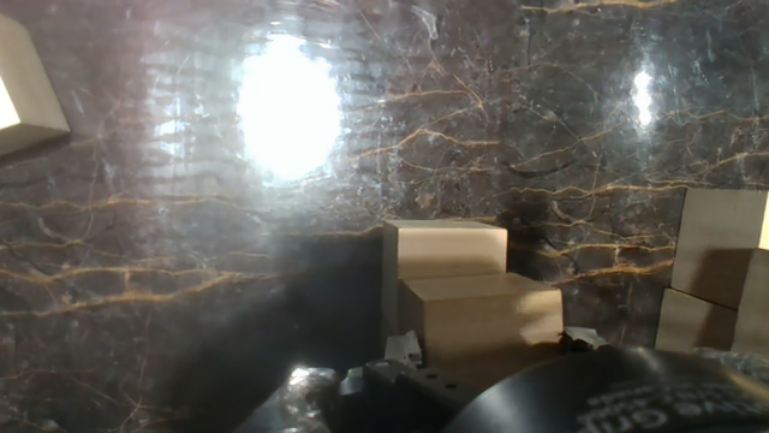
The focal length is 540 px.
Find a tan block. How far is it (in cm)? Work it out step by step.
Location: (484, 319)
Endpoints: (418, 335), (563, 325)
Apparent span = sqrt((563 - 418)^2 + (335 - 325)^2) = 145 px
Actual span ≈ 5.0 cm
Distance from the camera = focal length * actual span / apparent span = 540 * 5.0 / 145 = 18.6 cm
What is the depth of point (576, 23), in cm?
29.3
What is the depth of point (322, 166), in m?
0.28
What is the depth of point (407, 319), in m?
0.21
